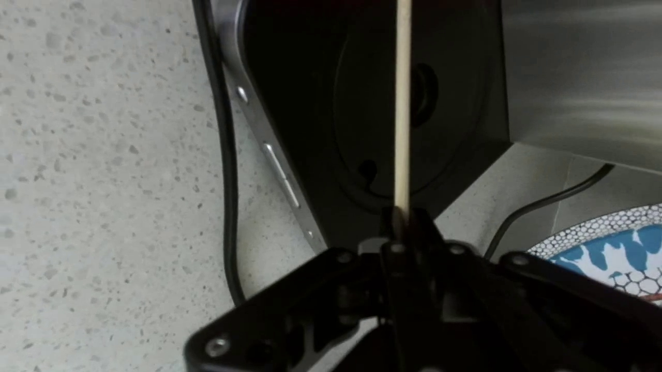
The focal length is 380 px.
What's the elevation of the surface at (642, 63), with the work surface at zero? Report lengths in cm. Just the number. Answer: 10.7
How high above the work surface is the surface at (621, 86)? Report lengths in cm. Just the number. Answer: 10.0
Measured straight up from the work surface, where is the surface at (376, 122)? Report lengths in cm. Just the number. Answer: 3.6
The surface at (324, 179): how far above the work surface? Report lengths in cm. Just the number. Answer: 3.7
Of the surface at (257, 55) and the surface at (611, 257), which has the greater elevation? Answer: surface at (611, 257)
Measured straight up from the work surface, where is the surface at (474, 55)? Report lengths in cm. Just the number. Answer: 3.4
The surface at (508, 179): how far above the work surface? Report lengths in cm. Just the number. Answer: 0.0
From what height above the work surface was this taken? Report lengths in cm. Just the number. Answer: 17.5
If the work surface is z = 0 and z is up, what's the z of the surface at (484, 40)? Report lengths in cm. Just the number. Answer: 3.4
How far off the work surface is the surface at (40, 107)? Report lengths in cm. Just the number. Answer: 0.0
